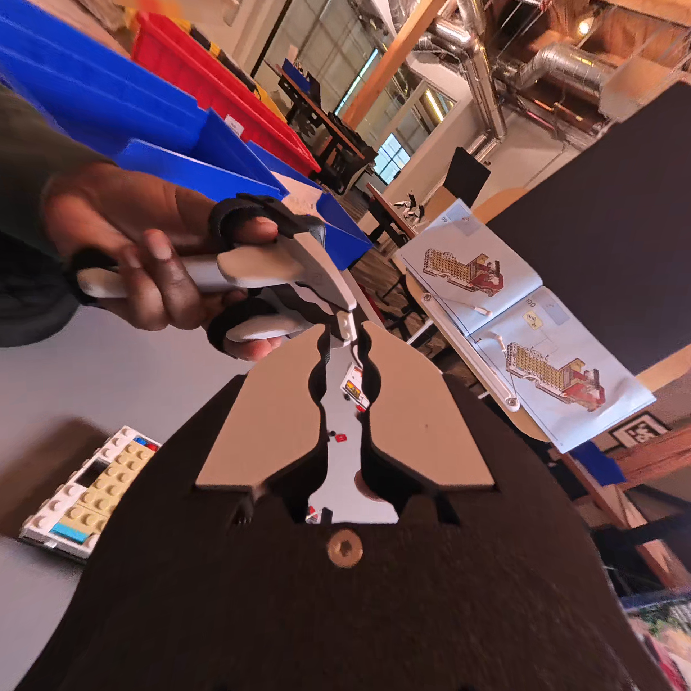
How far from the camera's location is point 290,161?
2.456 ft

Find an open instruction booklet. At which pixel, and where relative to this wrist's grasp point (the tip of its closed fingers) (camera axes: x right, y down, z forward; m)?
(523, 325), offset (0.252, -0.020, 0.265)

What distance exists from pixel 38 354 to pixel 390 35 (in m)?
6.811

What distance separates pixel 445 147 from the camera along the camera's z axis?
15.370ft

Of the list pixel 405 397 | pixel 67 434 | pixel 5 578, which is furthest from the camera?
pixel 67 434

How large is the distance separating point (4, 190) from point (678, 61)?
454.3 cm

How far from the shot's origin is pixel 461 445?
0.237ft

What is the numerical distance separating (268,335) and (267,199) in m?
0.088

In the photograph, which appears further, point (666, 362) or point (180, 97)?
point (180, 97)

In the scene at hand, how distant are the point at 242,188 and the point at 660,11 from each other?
387.2cm

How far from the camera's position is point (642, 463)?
1897 millimetres

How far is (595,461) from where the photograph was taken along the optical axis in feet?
4.533

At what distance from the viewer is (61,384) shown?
19.8 cm

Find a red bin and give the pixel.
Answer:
(224,75)

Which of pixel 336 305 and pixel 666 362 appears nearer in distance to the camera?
pixel 336 305

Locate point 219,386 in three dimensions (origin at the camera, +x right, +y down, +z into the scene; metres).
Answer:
(-0.123, 0.040, 0.284)

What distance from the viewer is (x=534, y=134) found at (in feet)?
14.071

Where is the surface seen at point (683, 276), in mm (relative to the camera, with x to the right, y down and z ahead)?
(426, -87, 365)

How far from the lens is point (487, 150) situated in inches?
178.31
